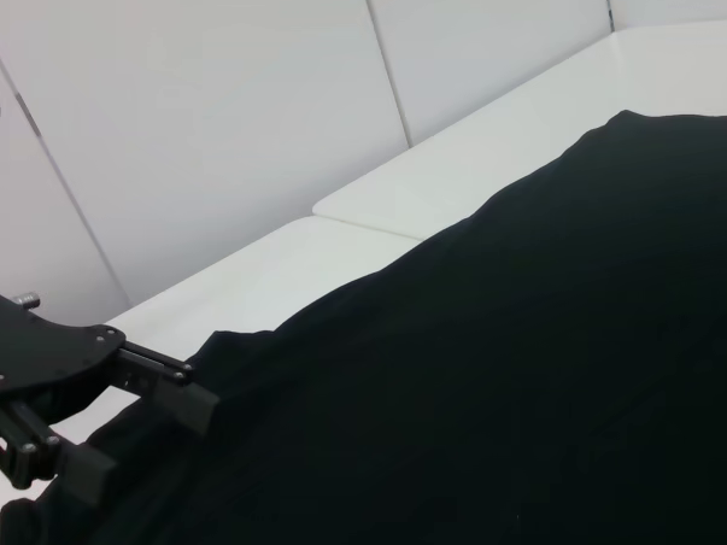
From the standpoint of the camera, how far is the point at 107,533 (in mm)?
431

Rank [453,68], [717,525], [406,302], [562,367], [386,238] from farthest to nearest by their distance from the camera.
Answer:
[453,68]
[386,238]
[406,302]
[562,367]
[717,525]

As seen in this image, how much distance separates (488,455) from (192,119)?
534 mm

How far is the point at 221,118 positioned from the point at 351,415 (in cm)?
45.1

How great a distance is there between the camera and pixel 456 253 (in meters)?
0.617

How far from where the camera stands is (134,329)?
0.704 metres

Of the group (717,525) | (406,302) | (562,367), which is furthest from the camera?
(406,302)

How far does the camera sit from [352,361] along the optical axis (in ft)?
1.707

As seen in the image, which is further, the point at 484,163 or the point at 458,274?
the point at 484,163

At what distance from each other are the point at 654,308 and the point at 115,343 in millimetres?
332

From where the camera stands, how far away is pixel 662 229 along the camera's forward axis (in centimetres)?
53.8

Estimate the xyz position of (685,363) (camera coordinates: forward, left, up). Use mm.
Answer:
(405, -177, -50)

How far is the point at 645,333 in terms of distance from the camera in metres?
0.440

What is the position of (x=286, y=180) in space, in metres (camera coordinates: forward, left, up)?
(0.865, 0.091, 0.110)

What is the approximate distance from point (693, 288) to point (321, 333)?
10.39 inches

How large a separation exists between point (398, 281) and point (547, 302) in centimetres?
14.2

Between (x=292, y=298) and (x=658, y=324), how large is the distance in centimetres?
32.2

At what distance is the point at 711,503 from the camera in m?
0.322

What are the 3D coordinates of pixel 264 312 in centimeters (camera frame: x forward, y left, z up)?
(64.8, 8.8, -3.6)

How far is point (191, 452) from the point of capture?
478mm

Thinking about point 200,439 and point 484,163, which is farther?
point 484,163

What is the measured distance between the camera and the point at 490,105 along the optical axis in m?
0.984

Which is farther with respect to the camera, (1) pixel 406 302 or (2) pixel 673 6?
(2) pixel 673 6
